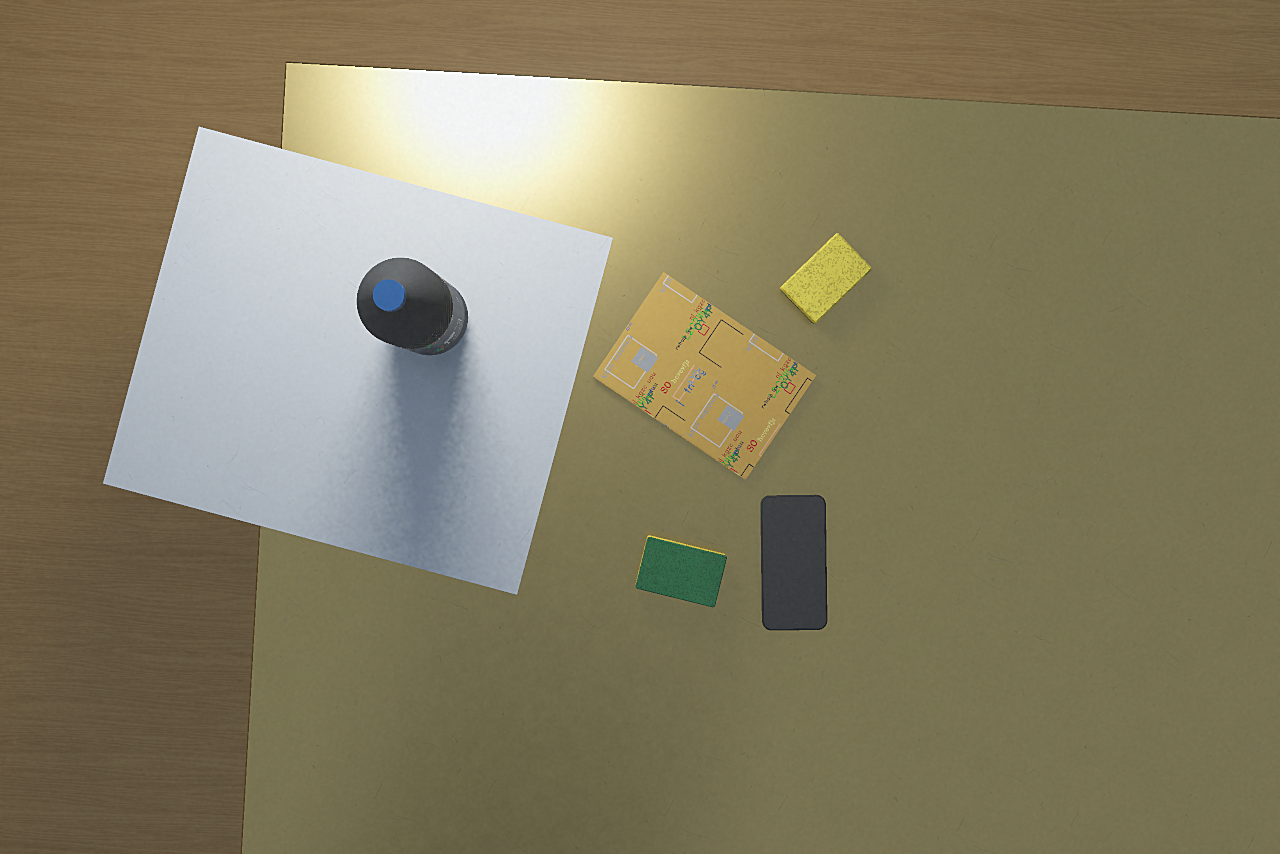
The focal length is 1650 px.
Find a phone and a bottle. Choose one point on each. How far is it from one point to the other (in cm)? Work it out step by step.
Phone: at (793, 562), depth ≈ 188.2 cm
Bottle: at (411, 307), depth ≈ 161.2 cm
Offset across the image ≈ 48.1 cm
Depth offset = 188.2 - 161.2 = 27.0 cm
Distance = √(offset across the image² + depth offset²) = √(48.1² + 27.0²) = 55.2 cm
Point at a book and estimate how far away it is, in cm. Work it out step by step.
Position in the image: (704, 376)
Edges: (628, 324), (780, 427)
Span in the image = √((780 - 628)² + (427 - 324)²) = 184 px
Real span ≈ 20.9 cm
Distance from the camera = focal length × real span / span in the image = 1650 × 20.9 / 184 = 187.4 cm
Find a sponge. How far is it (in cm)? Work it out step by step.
Position in the image: (825, 278)
Edges: (797, 306), (854, 250)
Span in the image = √((854 - 797)² + (306 - 250)²) = 80 px
Real span ≈ 9.0 cm
Distance from the camera = focal length × real span / span in the image = 1650 × 9.0 / 80 = 185.6 cm
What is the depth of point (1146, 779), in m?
1.890
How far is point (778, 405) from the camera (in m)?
1.879
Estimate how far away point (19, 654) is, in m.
2.781
